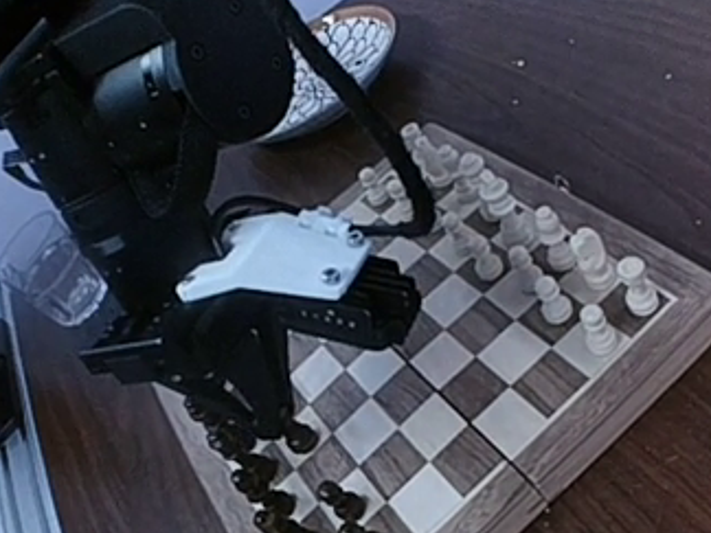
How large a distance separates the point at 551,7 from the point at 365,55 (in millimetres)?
189

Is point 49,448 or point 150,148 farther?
point 49,448

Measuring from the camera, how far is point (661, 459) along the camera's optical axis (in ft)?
1.079

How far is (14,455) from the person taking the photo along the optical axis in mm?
620

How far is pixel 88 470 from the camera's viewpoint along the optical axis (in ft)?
1.796

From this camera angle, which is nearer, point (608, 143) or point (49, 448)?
point (608, 143)

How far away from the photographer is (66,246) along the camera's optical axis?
719 mm

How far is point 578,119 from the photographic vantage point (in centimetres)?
52.6

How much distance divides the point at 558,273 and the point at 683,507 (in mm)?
151

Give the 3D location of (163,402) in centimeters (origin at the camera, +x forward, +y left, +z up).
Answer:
(51.4, 13.8, -9.3)

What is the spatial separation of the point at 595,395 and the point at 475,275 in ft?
0.389

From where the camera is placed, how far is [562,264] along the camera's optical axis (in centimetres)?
40.1

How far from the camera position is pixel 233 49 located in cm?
24.5

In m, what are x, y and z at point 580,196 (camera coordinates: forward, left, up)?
(0.473, -0.146, 0.048)

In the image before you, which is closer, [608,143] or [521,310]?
[521,310]

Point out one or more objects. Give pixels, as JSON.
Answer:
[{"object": "patterned bowl", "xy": [345, 47]}, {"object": "clear glass", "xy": [47, 277]}]

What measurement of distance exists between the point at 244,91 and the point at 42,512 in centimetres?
44.9

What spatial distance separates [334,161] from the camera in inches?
25.42
